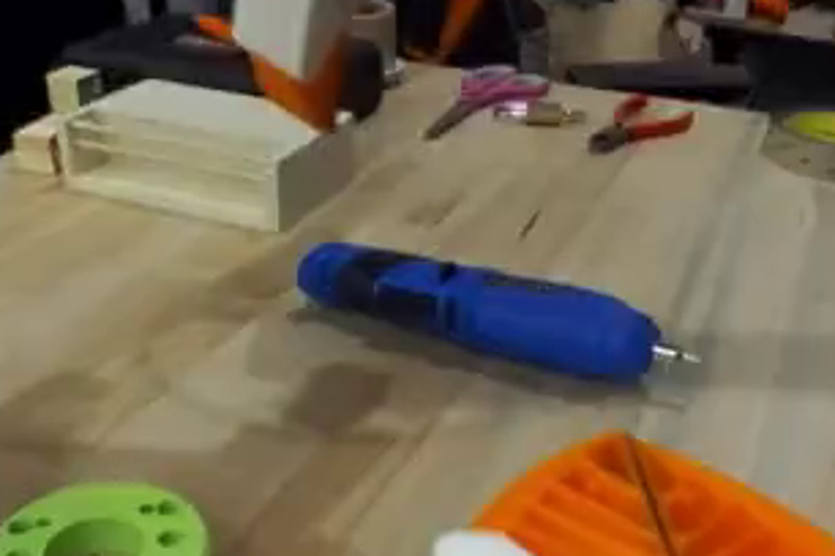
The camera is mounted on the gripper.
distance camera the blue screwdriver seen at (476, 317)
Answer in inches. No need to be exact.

21

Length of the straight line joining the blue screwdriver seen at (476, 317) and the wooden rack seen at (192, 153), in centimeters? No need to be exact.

28

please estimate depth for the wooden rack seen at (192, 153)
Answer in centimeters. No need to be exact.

70

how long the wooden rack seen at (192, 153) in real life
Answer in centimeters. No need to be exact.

22

